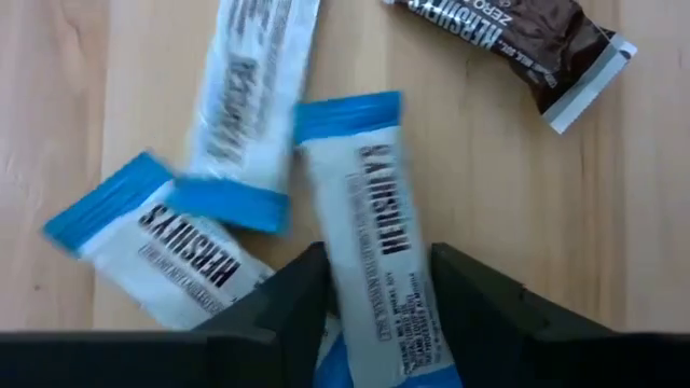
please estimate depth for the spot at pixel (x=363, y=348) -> Roughly 10 cm.
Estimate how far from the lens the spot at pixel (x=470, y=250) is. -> Somewhere near 11 cm.
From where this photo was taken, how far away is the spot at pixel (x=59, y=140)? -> 11 cm, roughly.
